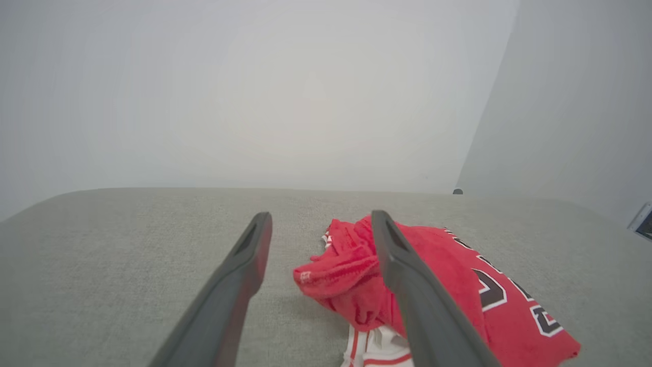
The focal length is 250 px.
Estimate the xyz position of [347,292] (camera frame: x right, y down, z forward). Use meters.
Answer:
(0.014, 0.070, 0.154)

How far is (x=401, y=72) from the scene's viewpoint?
21.85 inches

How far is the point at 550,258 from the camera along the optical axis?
1.014 ft

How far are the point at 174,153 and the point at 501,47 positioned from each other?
30.72 inches

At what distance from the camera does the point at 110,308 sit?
0.681 feet

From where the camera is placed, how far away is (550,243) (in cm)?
34.1

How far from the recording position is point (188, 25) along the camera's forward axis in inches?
17.77

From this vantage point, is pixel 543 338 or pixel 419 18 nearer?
pixel 543 338

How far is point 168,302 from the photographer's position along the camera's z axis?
0.711 feet

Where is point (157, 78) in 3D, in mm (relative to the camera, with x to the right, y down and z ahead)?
(-326, -194, 484)

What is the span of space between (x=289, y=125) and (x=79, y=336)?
46.8 cm

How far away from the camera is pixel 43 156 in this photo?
512mm

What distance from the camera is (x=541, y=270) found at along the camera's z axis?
0.944 feet

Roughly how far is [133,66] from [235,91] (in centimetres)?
18.9

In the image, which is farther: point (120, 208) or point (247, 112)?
point (247, 112)

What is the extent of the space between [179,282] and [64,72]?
1.667ft

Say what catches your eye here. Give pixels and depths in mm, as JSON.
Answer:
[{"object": "garment", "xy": [459, 275], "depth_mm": 187}]

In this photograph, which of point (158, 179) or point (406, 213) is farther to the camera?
point (158, 179)
